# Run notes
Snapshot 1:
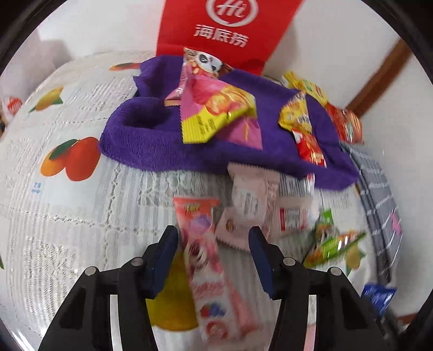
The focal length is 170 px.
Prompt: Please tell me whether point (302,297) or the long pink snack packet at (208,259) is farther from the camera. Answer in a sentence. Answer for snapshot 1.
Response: My answer is the long pink snack packet at (208,259).

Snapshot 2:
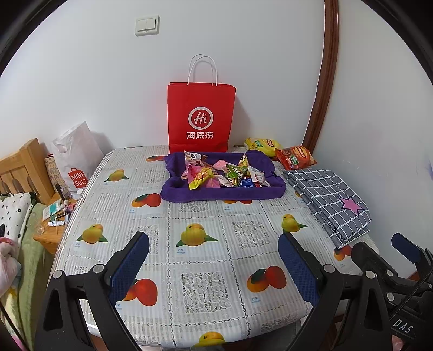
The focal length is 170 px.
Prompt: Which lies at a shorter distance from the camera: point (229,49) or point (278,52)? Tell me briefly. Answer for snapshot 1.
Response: Point (229,49), I think.

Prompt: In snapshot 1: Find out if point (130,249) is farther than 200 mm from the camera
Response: no

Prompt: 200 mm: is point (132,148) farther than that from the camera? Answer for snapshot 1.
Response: no

